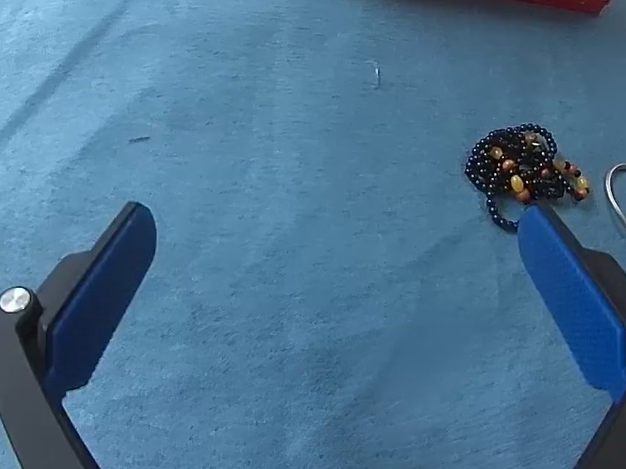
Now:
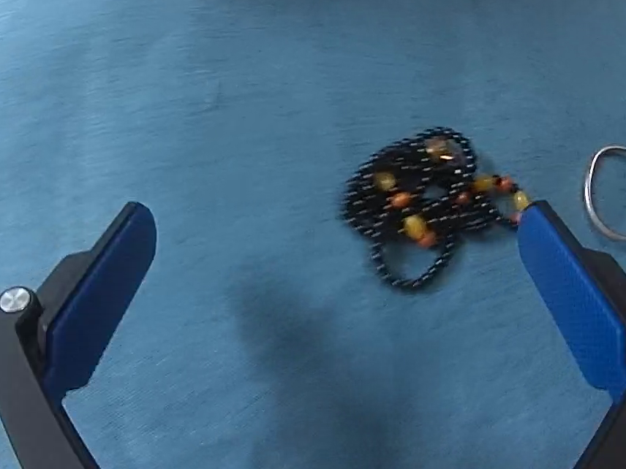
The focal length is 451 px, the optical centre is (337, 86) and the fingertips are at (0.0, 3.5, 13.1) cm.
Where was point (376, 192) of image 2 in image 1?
[490, 158]
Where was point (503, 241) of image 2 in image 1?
[568, 208]
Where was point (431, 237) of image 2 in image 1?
[526, 193]
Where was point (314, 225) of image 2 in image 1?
[447, 177]
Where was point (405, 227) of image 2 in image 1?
[509, 184]
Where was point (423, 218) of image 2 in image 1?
[521, 179]
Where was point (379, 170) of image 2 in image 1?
[492, 144]
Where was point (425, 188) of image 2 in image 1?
[521, 162]
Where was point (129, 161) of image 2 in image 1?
[313, 115]
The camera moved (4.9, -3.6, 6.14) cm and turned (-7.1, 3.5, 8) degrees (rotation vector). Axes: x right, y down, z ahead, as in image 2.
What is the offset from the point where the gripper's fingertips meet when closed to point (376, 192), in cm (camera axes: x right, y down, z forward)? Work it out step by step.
Match in image 1: (490, 158)
Lens distortion: small
Corrected for the turn = (490, 158) rotated by (7.1, -3.5, -8) degrees = (463, 81)
Parallax in y = 81 - 192 = -111 px
Pixels from centre = 81 - 86 = -5 px
Depth = (focal length * move down - pixels from centre * move ahead) / parallax = (451 * (-3.6) - (-5) * 6.14) / (-111) = (-1623.6 - (-30.7)) / (-111) = -1592.9 / (-111) = 14.4 cm
Right of the camera = (x - centre x) * depth / focal length = (376 - 337) * 14.4 / 451 = 1.2 cm
Down from the camera = (y - centre y) * depth / focal length = (192 - 86) * 14.4 / 451 = 3.4 cm
Offset = (right, down, depth) - fingertips = (1.2, 3.4, 14.4) - (0.0, 3.5, 13.1) = (1.2, -0.1, 1.3) cm
Between the fingers? maybe
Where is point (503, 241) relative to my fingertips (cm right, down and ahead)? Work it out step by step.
Match in image 1: (568, 208)
Lens distortion: significant, but it mostly cancels in the depth
Corrected for the turn = (568, 208) rotated by (7.1, -3.5, -8) degrees = (540, 118)
Parallax in y = 118 - 241 = -123 px
Pixels from centre = 118 - 86 = 32 px
Depth = (focal length * move down - pixels from centre * move ahead) / parallax = (451 * (-3.6) - 32 * 6.14) / (-123) = (-1623.6 - 196.48) / (-123) = -1820.08 / (-123) = 14.8 cm
Right of the camera ≈ 6.0 cm
Down from the camera ≈ 5.6 cm
Offset = (right, down, depth) - fingertips = (6.0, 5.6, 14.8) - (0.0, 3.5, 13.1) = (6.0, 2.1, 1.7) cm
Between the fingers? no
